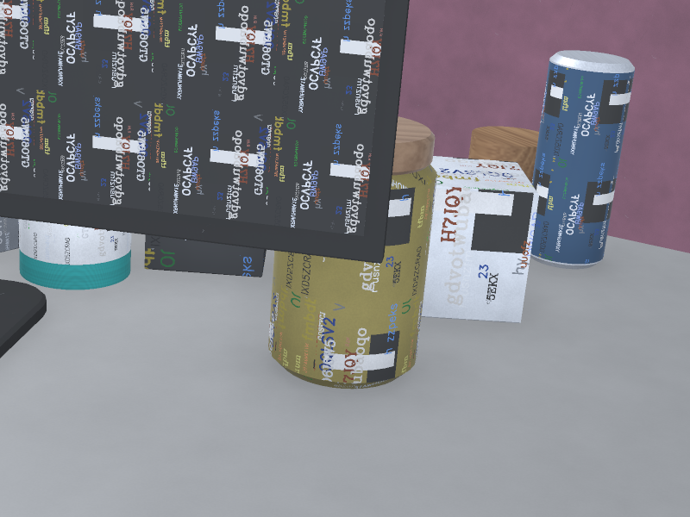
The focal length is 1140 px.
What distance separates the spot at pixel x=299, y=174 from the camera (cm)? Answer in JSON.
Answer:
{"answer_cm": 48.5}
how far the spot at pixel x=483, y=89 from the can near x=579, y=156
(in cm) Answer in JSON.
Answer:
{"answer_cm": 50.9}
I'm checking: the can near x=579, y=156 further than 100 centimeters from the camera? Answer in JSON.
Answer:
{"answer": false}
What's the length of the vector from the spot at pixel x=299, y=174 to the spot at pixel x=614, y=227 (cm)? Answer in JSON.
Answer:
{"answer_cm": 76.0}
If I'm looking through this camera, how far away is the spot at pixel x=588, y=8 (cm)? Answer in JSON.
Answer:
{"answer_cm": 113.6}
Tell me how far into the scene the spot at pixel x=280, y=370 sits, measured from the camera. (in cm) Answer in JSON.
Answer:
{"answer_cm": 56.3}
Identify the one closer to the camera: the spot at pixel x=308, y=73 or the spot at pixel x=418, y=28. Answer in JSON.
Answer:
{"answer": "spot at pixel x=308, y=73"}
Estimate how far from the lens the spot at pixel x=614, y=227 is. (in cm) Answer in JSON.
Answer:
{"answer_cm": 118.4}
